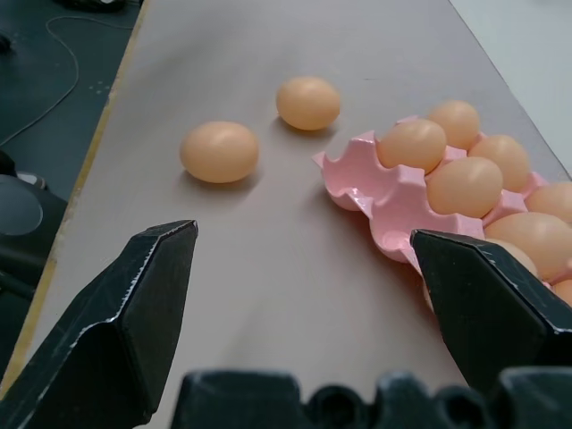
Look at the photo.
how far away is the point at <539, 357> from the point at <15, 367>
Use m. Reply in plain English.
The actual distance between the point at <15, 367> and the point at <539, 357> is close to 0.191 meters.
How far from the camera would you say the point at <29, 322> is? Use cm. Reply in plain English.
The camera is separated from the point at <29, 322> by 16.5 centimeters.
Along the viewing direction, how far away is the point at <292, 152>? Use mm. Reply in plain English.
Along the camera's viewing axis, the point at <292, 152> is 266 millimeters out.
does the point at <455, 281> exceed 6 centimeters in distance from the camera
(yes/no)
yes
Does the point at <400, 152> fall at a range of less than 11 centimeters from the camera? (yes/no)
no
